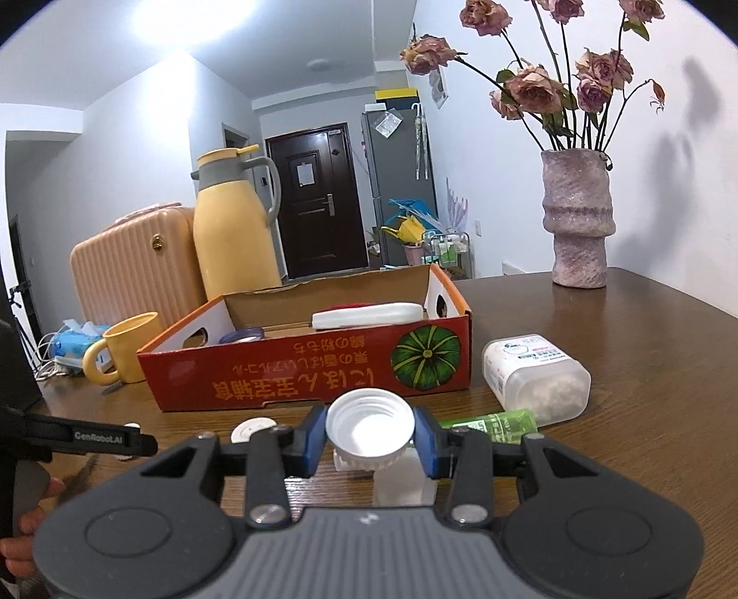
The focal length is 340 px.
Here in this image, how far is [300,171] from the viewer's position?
4.394 meters

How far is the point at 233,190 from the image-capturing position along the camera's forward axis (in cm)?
50.7

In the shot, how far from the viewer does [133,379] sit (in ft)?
1.332

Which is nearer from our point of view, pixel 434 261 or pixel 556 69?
pixel 556 69

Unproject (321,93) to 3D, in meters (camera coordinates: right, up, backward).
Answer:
(-0.665, 3.237, -3.782)

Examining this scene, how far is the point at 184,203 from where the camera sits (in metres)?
2.444

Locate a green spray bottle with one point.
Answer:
(495, 424)

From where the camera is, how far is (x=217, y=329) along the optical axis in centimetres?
47.4

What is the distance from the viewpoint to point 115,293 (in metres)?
0.527

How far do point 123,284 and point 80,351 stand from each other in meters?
0.155

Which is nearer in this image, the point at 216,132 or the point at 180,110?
the point at 180,110

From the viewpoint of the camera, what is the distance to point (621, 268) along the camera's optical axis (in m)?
0.621

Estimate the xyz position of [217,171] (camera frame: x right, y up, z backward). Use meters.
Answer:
(-0.258, 0.273, -0.493)

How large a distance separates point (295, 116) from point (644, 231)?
481.8 cm

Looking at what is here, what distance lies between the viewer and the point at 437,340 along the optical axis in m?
0.277

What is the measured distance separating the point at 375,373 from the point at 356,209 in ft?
15.175

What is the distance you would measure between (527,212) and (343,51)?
10.606 ft

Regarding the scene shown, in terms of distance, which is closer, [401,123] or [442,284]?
[442,284]
